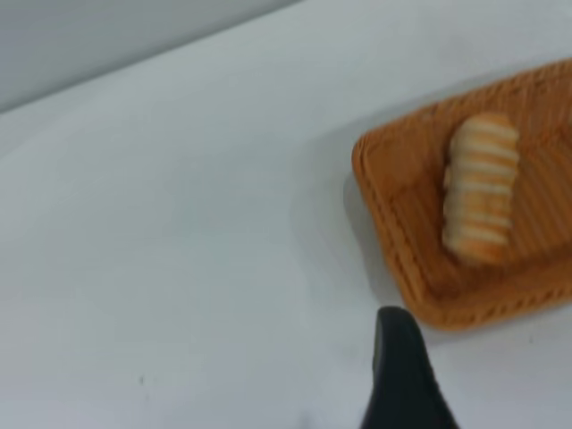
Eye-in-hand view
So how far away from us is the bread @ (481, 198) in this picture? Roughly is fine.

Approximately 51 cm.

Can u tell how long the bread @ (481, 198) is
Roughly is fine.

Probably 15 cm.

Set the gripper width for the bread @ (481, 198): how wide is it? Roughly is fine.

About 6 cm, judging by the image.

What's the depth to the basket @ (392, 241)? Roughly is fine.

Roughly 47 cm.

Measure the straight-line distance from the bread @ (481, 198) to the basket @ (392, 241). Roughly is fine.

Looks like 10 cm.

